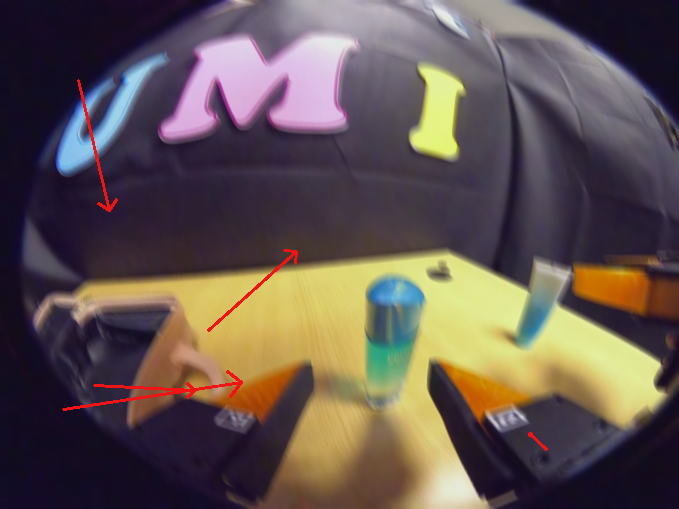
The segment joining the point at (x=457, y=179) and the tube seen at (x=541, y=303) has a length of 43.1 cm.
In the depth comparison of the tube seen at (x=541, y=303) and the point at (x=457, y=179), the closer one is the tube seen at (x=541, y=303).
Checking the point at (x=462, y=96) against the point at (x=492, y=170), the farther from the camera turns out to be the point at (x=492, y=170).
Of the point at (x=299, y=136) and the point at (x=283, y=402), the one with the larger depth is the point at (x=299, y=136).
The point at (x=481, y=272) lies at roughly 48.6 cm from the camera.
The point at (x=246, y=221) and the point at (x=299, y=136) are 20.8 cm apart.
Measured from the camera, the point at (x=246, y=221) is 42.9 cm away.
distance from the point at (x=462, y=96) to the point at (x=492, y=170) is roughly 26.6 cm
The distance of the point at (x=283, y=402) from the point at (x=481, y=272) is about 54.4 cm.
